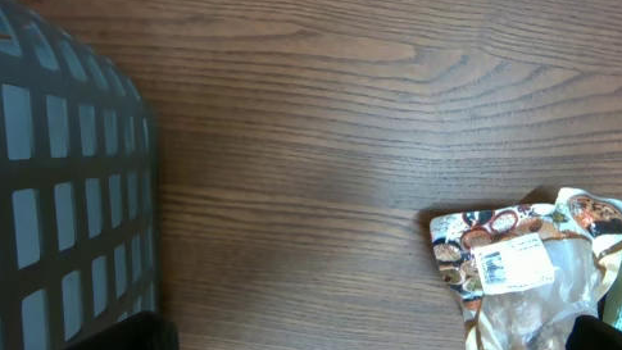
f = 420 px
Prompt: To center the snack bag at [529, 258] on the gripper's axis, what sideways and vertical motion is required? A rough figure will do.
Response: Go 111 millimetres right and 101 millimetres down.

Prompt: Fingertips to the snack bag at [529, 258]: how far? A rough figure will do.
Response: The snack bag at [529, 258] is 224 millimetres away.

